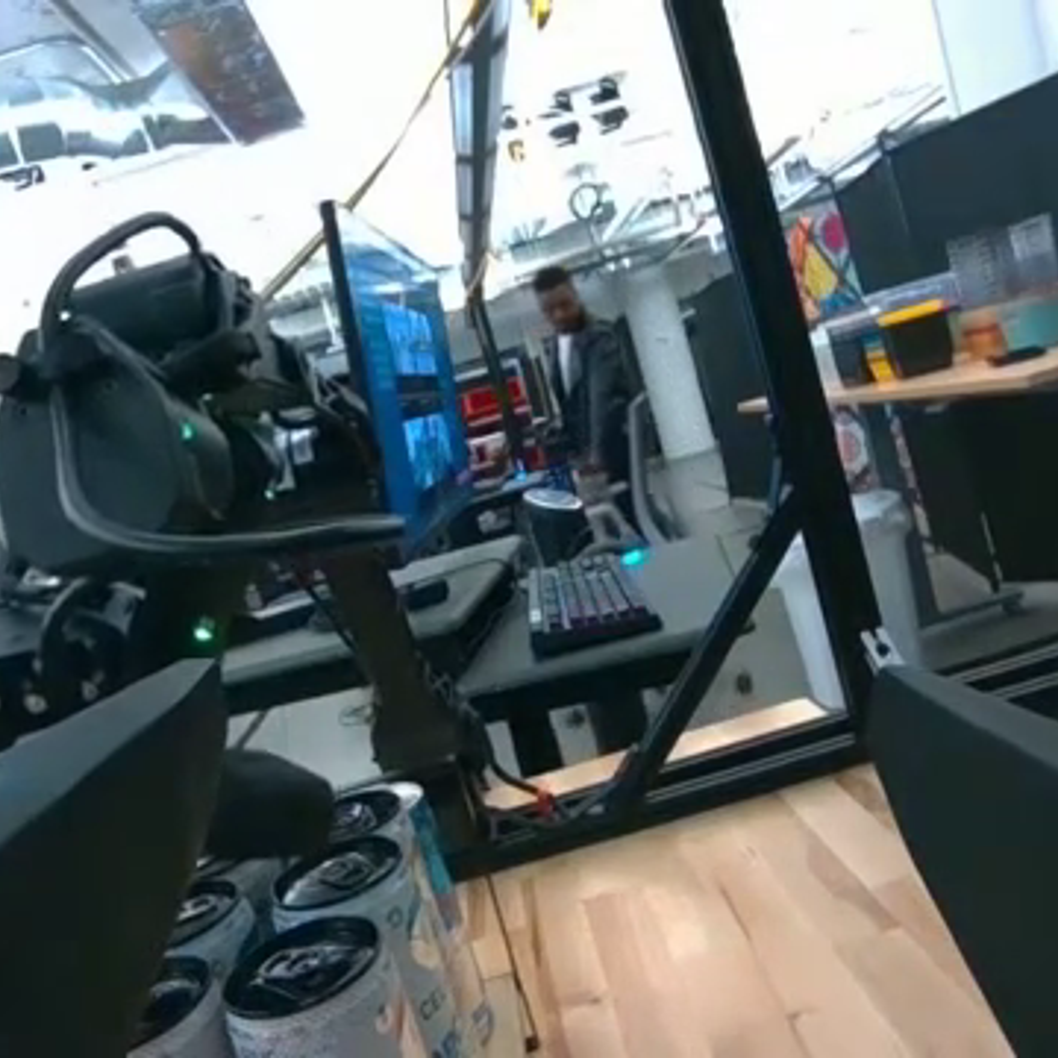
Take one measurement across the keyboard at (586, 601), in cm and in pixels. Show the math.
Physical size ~ 14.5 cm
Edge pixels: (530, 616), (635, 589)
Size in the image = sqrt((635 - 530)**2 + (616 - 589)**2) = 108 px
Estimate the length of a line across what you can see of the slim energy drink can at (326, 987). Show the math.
Physical size ~ 5.8 cm
Edge pixels: (227, 987), (401, 987)
Size in the image = 401 - 227 = 174 px
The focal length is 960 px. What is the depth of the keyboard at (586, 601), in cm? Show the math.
Depth = focal length * physical size / size in the image = 960 * 14.5 / 108 = 128.9 cm
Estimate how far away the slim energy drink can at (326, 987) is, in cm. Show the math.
Depth = focal length * physical size / size in the image = 960 * 5.8 / 174 = 32.0 cm
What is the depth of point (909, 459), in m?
3.716
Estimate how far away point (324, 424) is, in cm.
57.0
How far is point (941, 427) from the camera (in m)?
3.622
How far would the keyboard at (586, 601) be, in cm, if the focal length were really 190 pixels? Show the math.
Depth = focal length * physical size / size in the image = 190 * 14.5 / 108 = 25.5 cm
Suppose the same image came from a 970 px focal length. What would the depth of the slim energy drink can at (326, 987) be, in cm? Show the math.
Depth = focal length * physical size / size in the image = 970 * 5.8 / 174 = 32.3 cm
